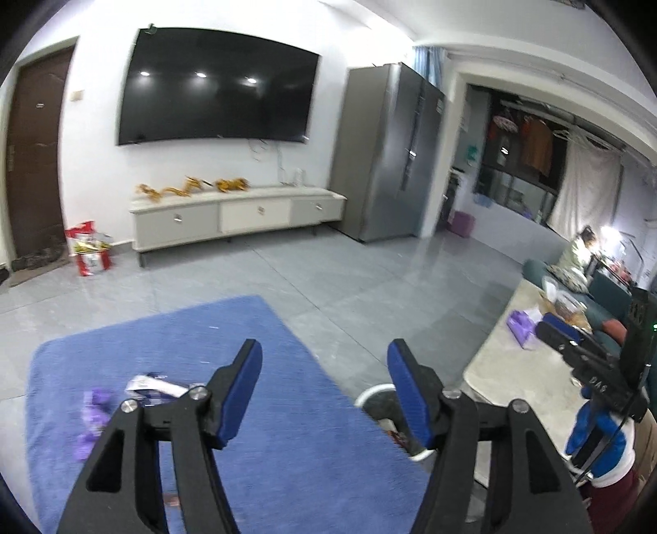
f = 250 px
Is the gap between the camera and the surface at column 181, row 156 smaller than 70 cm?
No

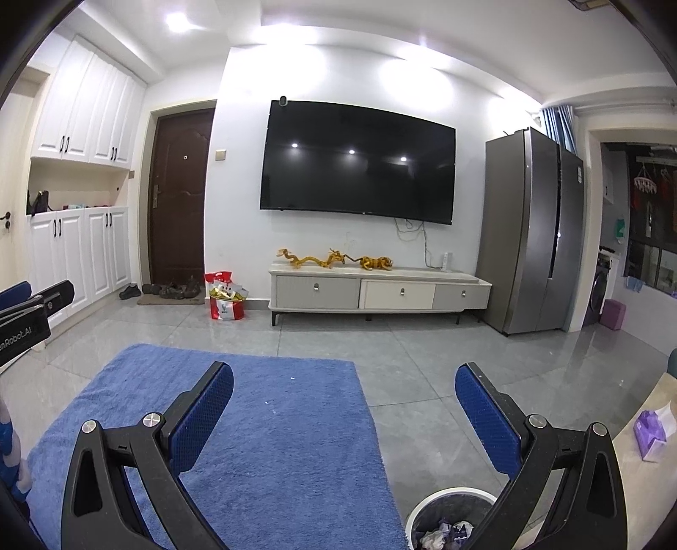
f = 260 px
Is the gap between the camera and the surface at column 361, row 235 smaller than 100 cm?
No

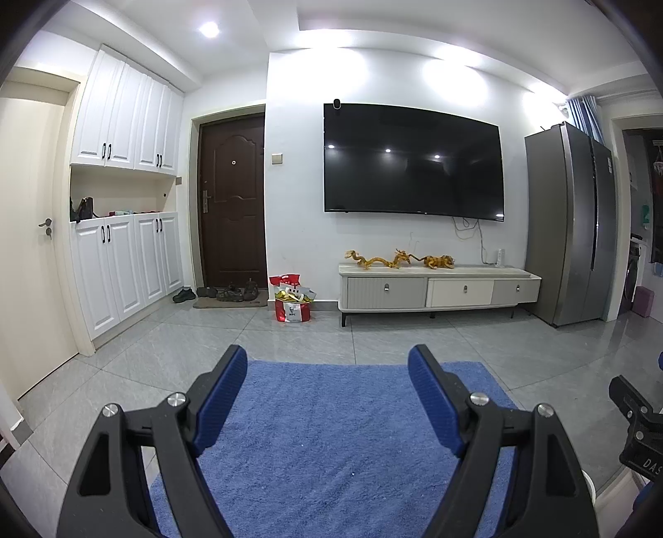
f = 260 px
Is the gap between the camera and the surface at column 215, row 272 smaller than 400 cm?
Yes

